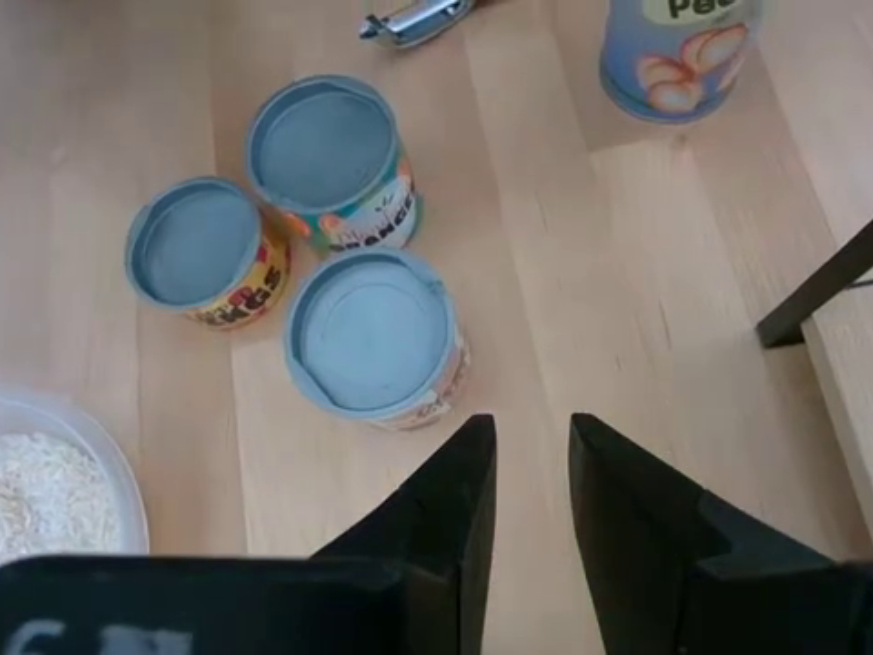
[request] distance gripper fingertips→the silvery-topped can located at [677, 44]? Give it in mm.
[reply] 201
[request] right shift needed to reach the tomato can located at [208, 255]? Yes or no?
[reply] no
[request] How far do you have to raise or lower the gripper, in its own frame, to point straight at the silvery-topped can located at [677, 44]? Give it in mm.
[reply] 85 up
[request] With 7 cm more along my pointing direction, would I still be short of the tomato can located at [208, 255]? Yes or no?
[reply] yes
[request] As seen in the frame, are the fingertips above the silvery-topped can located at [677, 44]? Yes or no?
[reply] no
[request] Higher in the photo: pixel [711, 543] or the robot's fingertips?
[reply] the robot's fingertips
